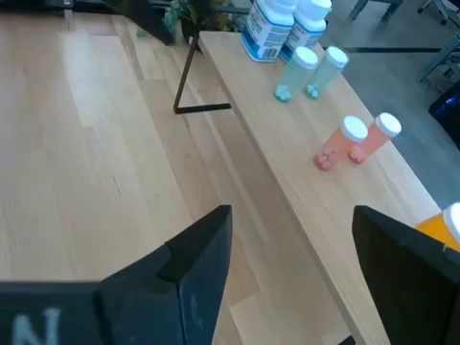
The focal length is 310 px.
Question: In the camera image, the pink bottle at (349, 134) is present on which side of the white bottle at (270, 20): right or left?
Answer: right

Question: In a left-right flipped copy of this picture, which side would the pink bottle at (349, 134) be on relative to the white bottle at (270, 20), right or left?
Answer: left

